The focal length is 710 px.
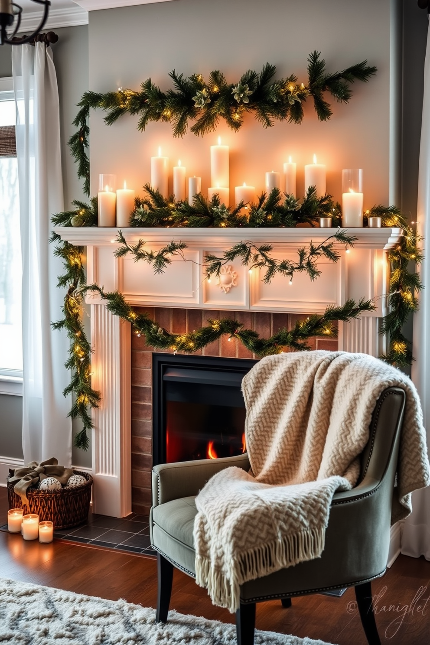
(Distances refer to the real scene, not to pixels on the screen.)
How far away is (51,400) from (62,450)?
0.30 metres

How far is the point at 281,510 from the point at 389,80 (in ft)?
6.04

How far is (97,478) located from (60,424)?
0.42m

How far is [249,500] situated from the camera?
2.06m

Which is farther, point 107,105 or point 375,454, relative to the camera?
point 107,105

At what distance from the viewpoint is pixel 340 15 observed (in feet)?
9.76

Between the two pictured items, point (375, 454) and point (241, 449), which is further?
point (241, 449)

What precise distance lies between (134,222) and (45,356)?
38.3 inches

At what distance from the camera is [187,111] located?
3.29 m

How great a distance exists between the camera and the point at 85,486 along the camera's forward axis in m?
3.53

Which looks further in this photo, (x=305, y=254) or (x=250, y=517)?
(x=305, y=254)

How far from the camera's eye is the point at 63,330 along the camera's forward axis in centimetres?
389

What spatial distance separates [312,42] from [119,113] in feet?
3.26

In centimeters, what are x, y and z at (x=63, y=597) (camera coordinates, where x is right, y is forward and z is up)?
(-59, 274, -107)

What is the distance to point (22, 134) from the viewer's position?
3.87 meters

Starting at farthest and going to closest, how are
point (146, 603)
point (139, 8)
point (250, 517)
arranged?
point (139, 8)
point (146, 603)
point (250, 517)

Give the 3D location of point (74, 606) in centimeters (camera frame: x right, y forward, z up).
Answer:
(-53, 268, -108)

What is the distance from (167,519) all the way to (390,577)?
112 cm

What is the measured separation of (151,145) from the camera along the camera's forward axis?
11.2ft

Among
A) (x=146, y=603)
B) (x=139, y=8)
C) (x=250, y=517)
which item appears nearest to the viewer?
(x=250, y=517)

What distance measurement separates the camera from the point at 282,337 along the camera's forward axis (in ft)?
10.2

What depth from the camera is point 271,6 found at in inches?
122

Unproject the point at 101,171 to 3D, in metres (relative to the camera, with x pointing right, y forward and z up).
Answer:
(-0.57, 3.55, 0.76)
